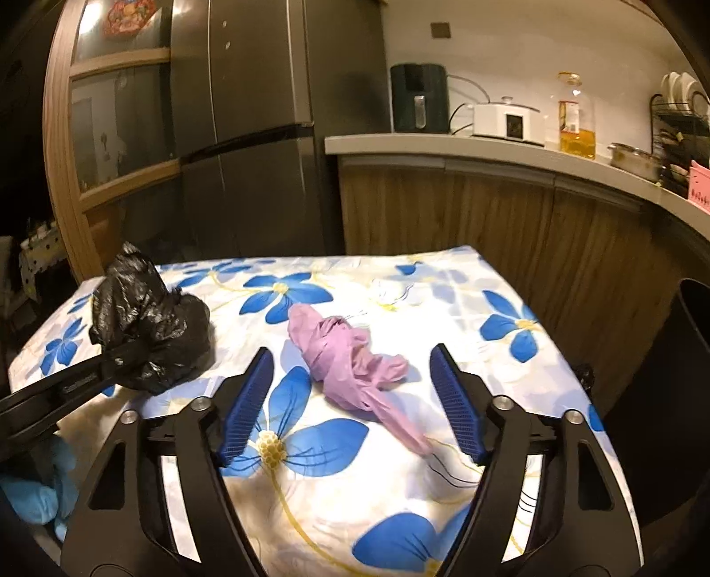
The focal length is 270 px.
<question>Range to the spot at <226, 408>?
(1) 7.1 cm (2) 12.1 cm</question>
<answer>1</answer>
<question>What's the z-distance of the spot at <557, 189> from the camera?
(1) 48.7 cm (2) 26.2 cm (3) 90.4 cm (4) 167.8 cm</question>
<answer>1</answer>
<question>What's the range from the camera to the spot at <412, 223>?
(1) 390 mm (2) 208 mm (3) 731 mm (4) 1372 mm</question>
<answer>3</answer>
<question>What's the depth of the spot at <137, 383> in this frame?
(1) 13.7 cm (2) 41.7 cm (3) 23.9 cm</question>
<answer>1</answer>
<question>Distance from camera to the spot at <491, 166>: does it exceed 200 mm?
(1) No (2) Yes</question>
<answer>2</answer>
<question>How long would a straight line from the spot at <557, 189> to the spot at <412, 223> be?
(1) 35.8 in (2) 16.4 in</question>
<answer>2</answer>
